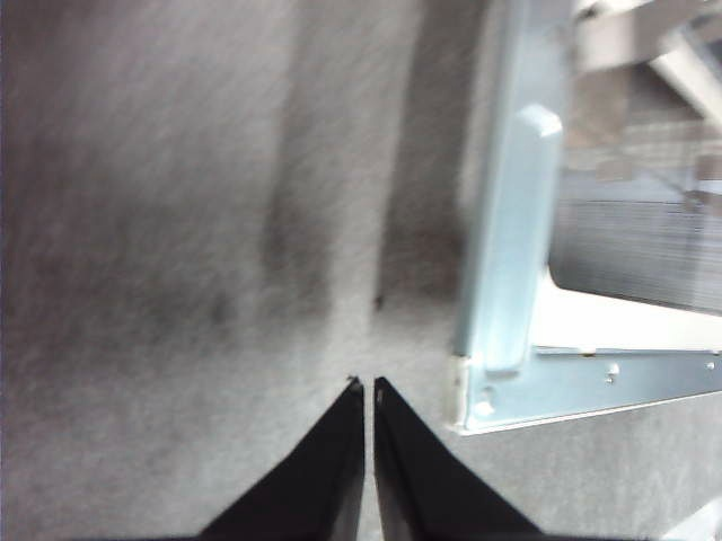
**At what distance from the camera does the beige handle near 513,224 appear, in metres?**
about 0.134 m

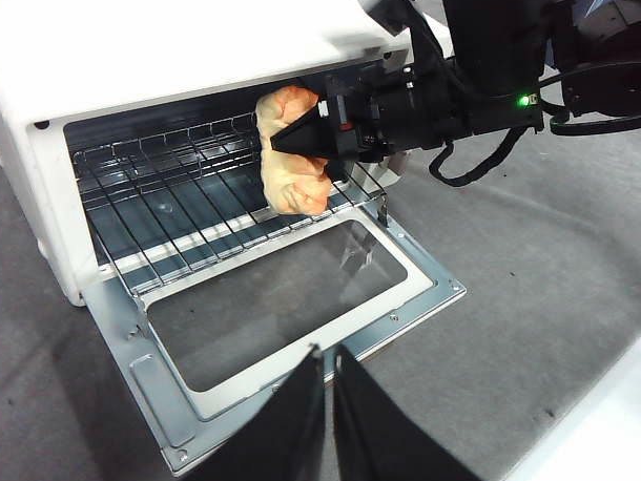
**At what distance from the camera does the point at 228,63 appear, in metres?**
about 0.317 m

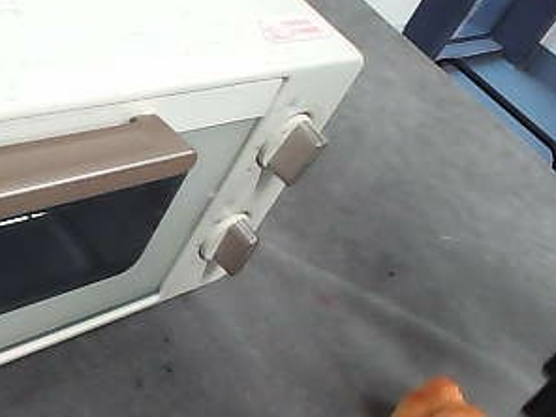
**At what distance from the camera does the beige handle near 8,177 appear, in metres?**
about 0.274 m

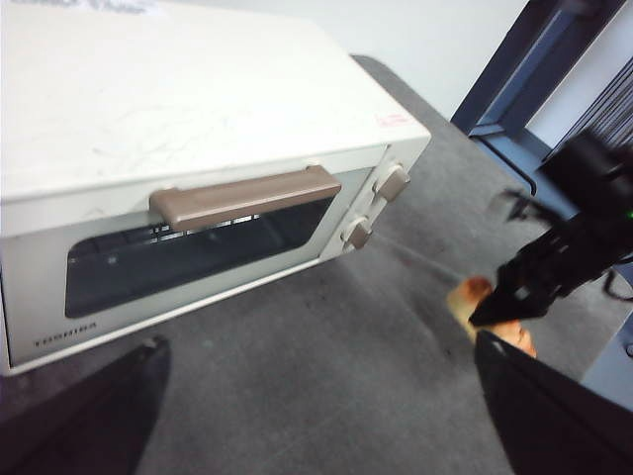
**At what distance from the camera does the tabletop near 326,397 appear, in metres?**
about 0.427 m

